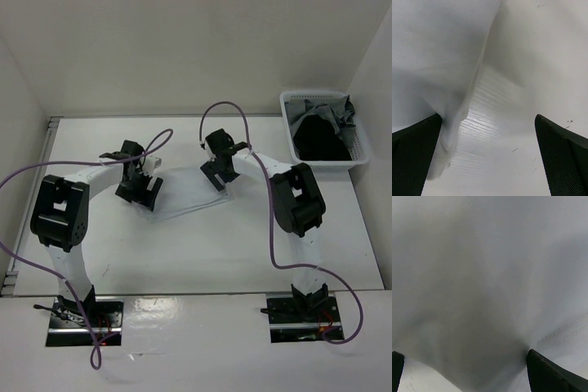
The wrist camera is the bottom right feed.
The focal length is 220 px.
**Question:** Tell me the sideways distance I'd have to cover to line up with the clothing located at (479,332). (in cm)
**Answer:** right 1.0 cm

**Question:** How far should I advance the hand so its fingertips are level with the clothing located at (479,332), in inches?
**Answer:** 0.2 in

